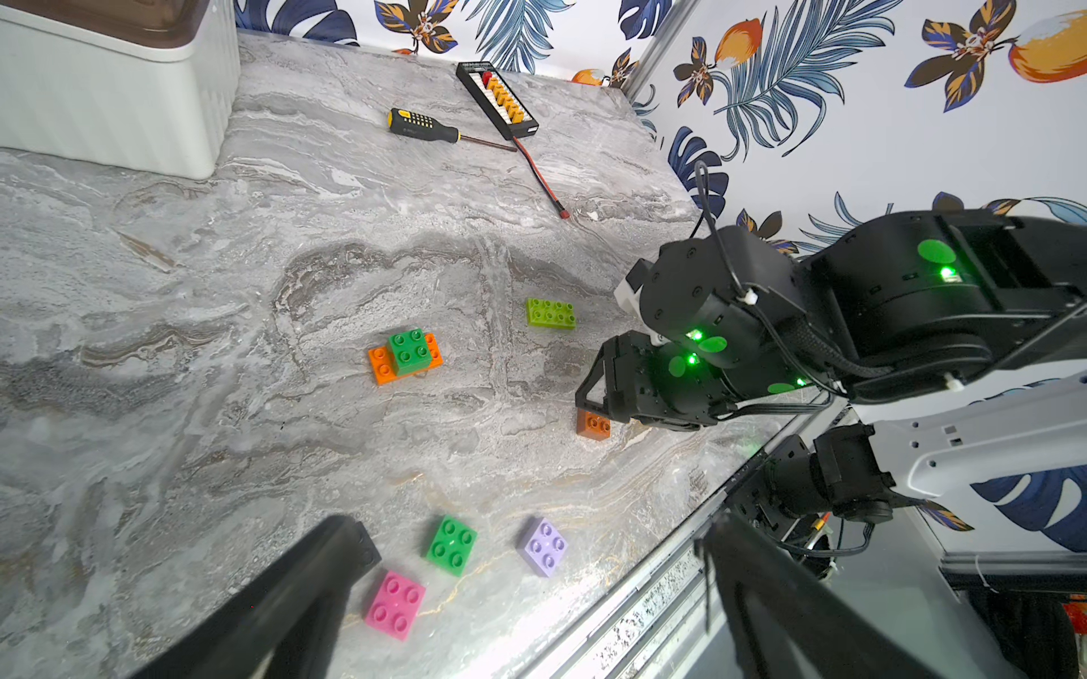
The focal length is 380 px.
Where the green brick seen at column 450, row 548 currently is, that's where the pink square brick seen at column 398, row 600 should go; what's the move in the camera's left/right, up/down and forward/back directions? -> right 3.2 centimetres, then up 2.0 centimetres, then forward 2.8 centimetres
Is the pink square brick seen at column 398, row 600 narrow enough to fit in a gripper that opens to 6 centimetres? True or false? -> true
